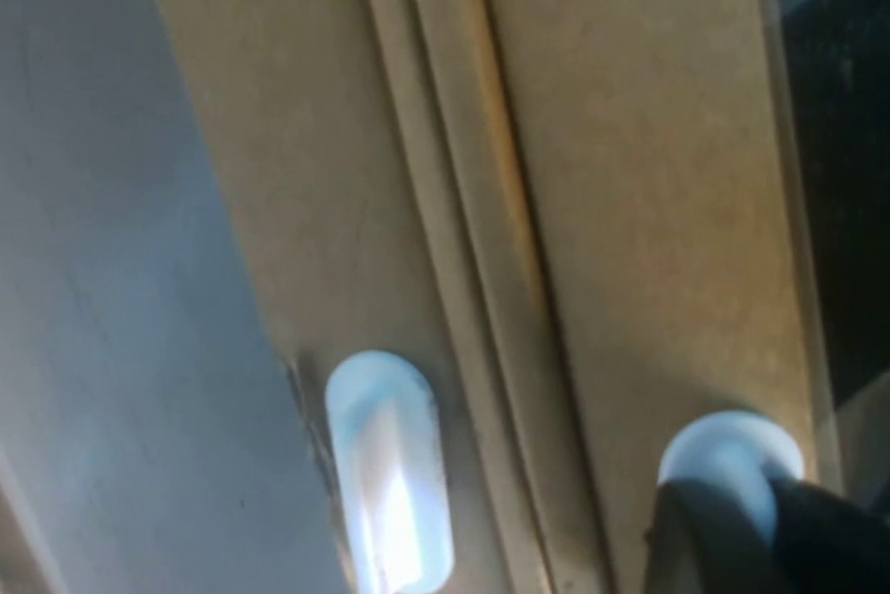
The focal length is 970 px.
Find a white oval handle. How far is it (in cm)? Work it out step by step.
Position in the image: (388, 478)
Endpoints: (339, 485), (444, 470)
Size in the image = sqrt((444 - 339)^2 + (485 - 470)^2) = 106 px
True size: about 1.4 cm
Depth = focal length * true size / size in the image = 970 * 1.4 / 106 = 12.8 cm
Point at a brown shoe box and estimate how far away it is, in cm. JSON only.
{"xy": [303, 168], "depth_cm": 11.8}
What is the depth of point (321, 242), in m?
0.121
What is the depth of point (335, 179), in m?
0.117
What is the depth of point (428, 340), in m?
0.121
